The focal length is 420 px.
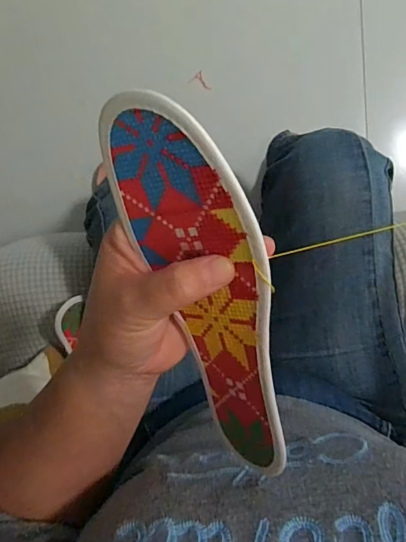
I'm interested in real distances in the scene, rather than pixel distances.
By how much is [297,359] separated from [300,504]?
221 millimetres

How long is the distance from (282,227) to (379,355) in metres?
0.171

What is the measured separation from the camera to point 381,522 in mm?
225

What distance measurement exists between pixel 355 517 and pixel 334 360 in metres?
0.229

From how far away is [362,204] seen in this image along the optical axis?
407 mm

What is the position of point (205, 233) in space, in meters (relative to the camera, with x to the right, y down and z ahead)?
(0.001, -0.017, 0.195)

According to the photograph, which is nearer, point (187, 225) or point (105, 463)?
point (187, 225)

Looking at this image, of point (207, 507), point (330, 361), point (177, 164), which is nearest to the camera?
point (177, 164)

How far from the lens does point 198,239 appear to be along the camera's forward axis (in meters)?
0.199

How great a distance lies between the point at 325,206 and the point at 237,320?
243 millimetres

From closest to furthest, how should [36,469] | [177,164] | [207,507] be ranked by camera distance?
[177,164]
[207,507]
[36,469]

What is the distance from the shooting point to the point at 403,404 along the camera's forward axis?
1.507ft

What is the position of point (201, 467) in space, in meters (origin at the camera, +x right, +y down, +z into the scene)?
(-0.001, 0.128, 0.274)

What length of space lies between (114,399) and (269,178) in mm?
316

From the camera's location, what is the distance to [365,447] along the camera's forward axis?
0.902ft

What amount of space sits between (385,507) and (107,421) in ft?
0.553

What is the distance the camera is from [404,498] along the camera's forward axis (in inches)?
9.21

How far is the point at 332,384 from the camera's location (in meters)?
0.446

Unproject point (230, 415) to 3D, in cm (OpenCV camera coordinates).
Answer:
(1.7, 8.9, 25.9)

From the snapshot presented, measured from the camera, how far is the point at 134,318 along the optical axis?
0.656 ft

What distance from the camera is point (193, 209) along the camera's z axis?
7.47 inches

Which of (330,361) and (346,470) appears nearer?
(346,470)

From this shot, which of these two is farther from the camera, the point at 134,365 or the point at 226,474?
the point at 226,474
